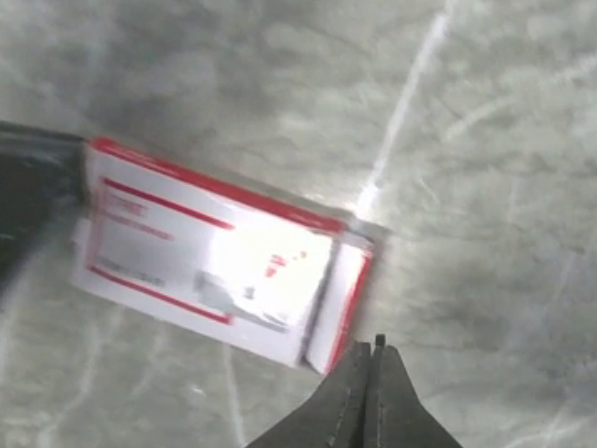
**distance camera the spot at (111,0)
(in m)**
0.175 m

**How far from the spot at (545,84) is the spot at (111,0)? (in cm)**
10.8 cm

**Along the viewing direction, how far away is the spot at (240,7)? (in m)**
0.165 m

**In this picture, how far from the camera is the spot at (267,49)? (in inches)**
6.5 in

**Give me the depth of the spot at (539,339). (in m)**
0.162 m

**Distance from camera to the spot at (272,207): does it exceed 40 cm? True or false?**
False

